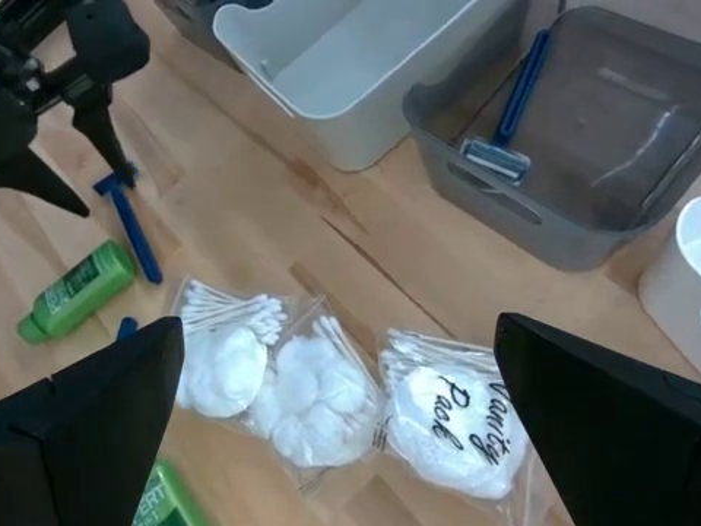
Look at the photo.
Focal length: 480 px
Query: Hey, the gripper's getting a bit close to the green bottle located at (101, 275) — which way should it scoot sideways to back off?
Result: Right
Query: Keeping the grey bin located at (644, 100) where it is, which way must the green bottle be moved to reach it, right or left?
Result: Right
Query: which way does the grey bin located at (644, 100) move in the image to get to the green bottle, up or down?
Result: Down
